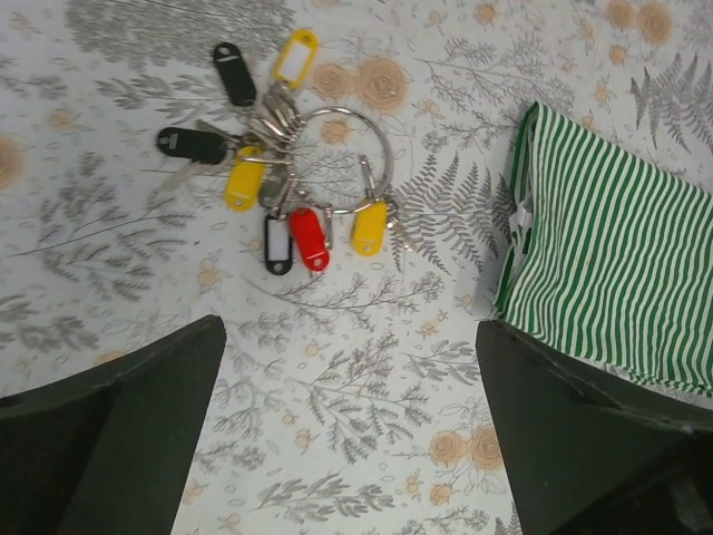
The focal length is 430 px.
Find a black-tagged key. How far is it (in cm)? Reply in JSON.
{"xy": [231, 66], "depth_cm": 31.2}
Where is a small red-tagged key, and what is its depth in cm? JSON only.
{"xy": [305, 227], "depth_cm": 31.9}
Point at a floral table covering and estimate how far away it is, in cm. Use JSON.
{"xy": [350, 426], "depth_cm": 33.7}
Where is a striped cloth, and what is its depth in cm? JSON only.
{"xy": [607, 278], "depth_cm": 38.6}
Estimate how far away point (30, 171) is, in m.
0.285
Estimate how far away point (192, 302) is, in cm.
30.9
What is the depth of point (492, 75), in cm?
37.0
